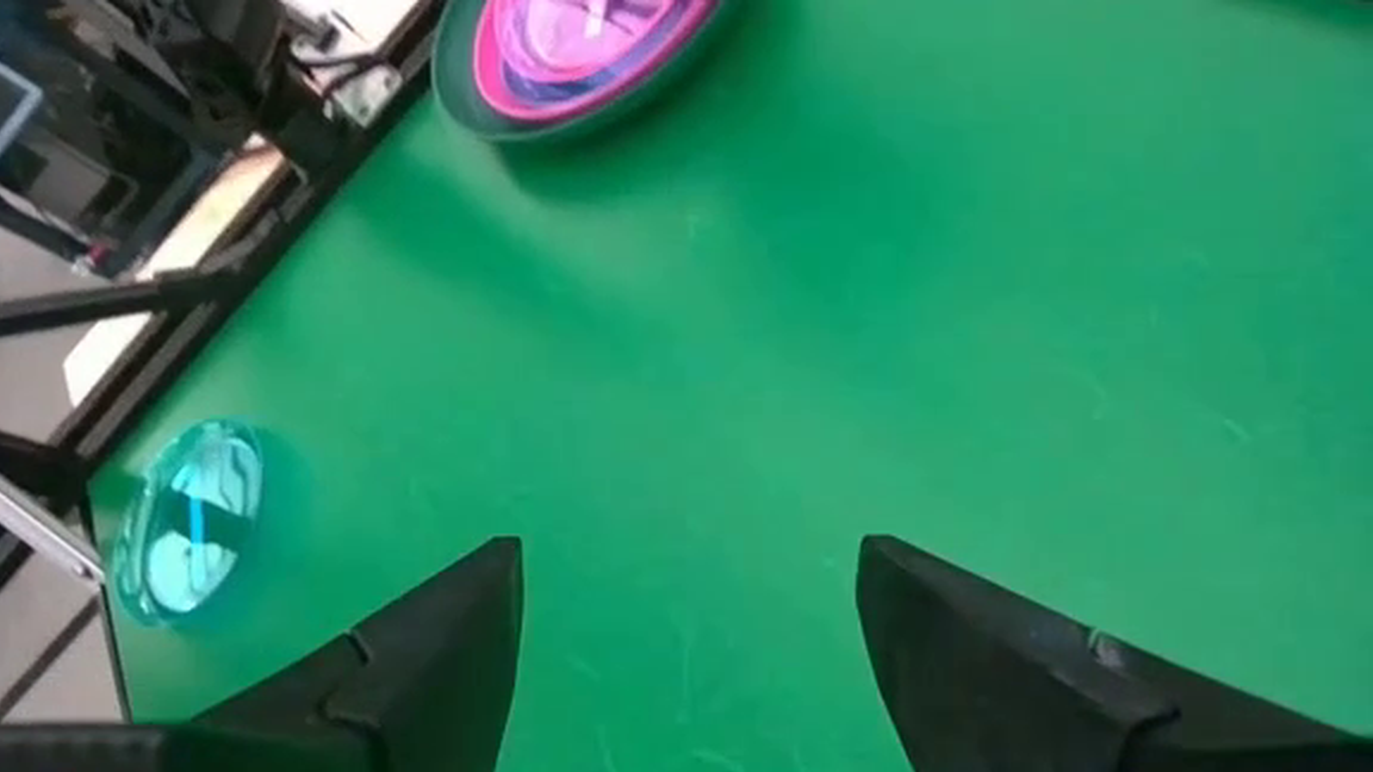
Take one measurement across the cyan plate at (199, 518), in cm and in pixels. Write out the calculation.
Real size ≈ 15.1 cm
Edges: (147, 623), (228, 422)
Apparent size = √((228 - 147)² + (623 - 422)²) = 217 px
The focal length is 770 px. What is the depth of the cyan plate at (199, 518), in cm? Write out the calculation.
Depth = focal length · real size / apparent size = 770 · 15.1 / 217 = 53.6 cm
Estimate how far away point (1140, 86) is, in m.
0.335
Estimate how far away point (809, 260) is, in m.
0.388
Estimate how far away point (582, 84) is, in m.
0.466
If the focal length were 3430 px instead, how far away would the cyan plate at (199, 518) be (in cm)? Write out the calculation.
Depth = focal length · real size / apparent size = 3430 · 15.1 / 217 = 238.7 cm
